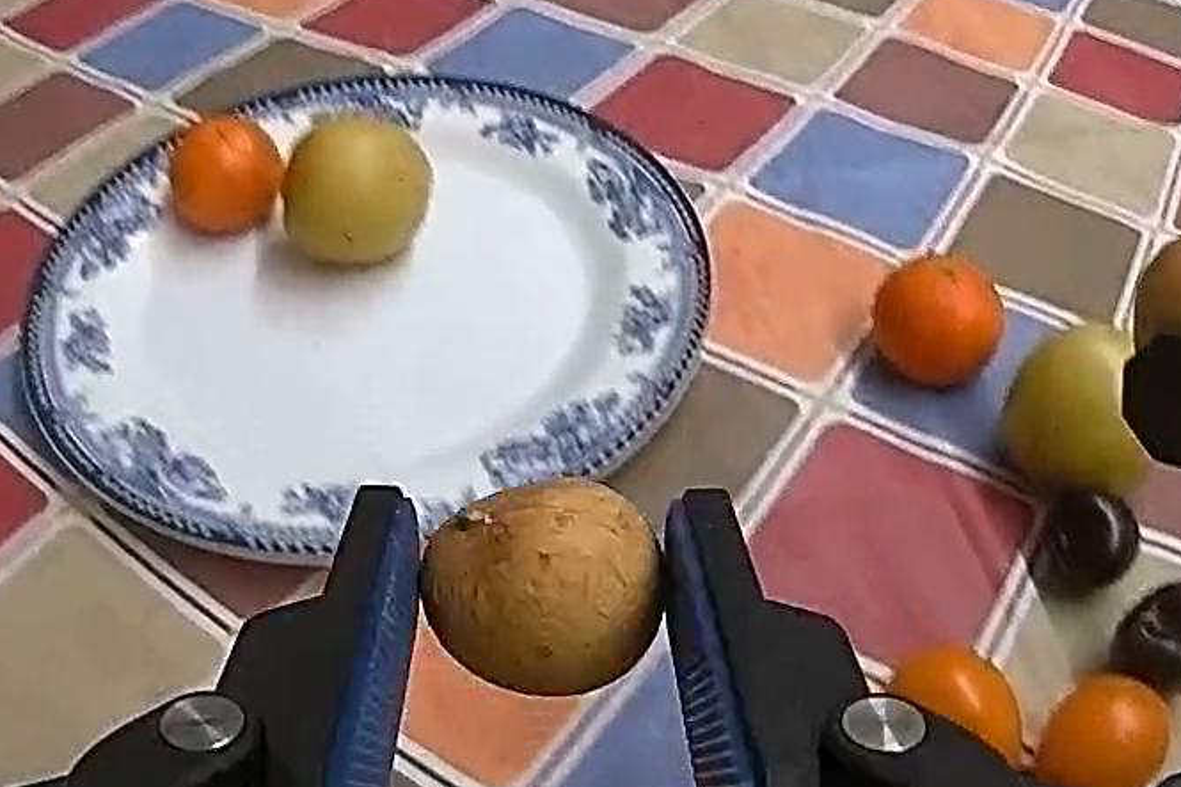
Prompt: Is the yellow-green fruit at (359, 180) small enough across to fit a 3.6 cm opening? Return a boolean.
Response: False

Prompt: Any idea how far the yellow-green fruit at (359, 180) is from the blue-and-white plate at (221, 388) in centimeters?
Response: 7.6 cm

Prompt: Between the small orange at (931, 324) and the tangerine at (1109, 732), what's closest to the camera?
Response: The tangerine

